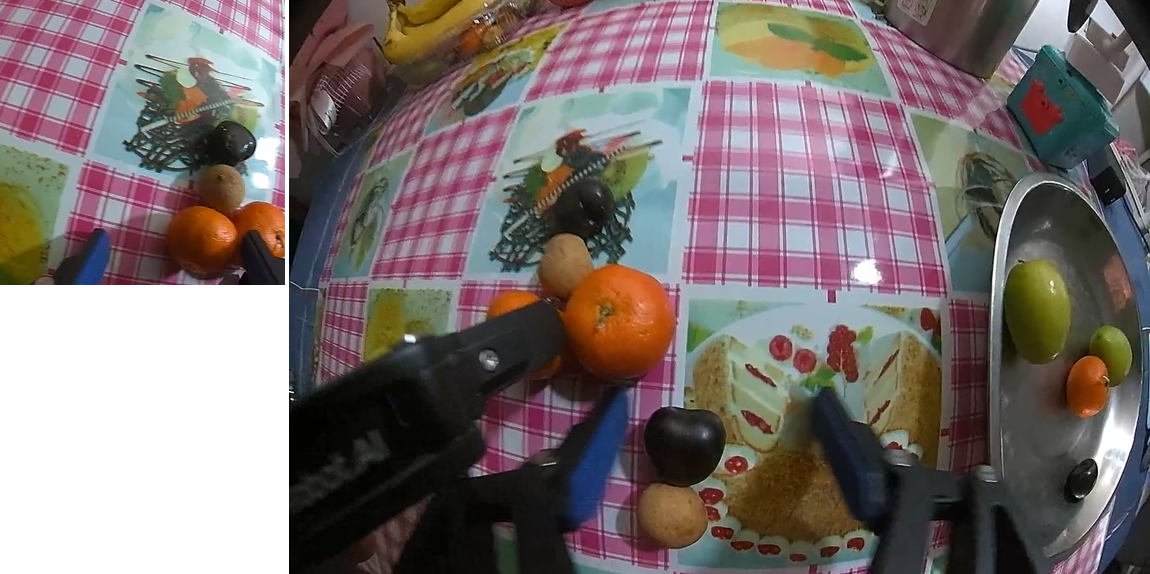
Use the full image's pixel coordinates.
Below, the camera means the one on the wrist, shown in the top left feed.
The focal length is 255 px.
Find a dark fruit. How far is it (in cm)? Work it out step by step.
Location: (229, 143)
Edges: (213, 162), (246, 129)
Size in pixels = sqrt((246 - 213)**2 + (162 - 129)**2) = 47 px
Actual size ~ 2.7 cm
Distance from the camera = focal length * actual size / size in pixels = 255 * 2.7 / 47 = 14.6 cm
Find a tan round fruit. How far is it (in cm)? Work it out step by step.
Location: (222, 188)
Edges: (198, 180), (243, 196)
Size in pixels = sqrt((243 - 198)**2 + (196 - 180)**2) = 48 px
Actual size ~ 2.6 cm
Distance from the camera = focal length * actual size / size in pixels = 255 * 2.6 / 48 = 13.8 cm
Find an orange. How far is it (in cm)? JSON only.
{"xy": [202, 238], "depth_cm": 10.9}
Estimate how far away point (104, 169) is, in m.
0.13
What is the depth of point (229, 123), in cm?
14.4
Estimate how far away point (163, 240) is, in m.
0.14
